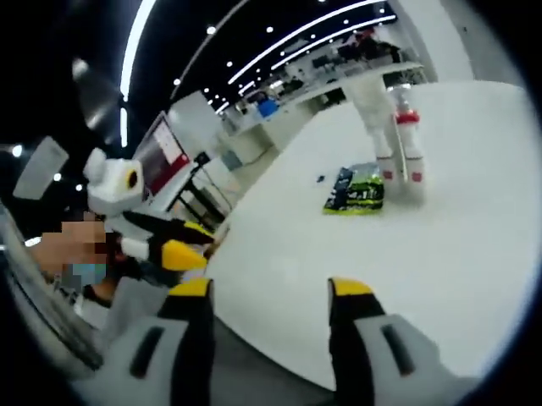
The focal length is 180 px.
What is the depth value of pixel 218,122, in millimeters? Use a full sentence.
Pixel 218,122 is at a depth of 4151 mm.
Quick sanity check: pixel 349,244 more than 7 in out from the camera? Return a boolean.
true
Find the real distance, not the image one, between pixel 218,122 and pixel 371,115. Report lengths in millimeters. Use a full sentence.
The real-world distance between pixel 218,122 and pixel 371,115 is approximately 4655 mm.
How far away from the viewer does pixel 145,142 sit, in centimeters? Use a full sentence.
Pixel 145,142 lies at roughly 56.2 cm from the camera.
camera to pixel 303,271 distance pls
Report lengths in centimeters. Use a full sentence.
Pixel 303,271 is at a depth of 24.9 cm.
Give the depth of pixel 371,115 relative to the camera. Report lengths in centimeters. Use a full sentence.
From where the picture was taken, pixel 371,115 is about 19.9 cm away.
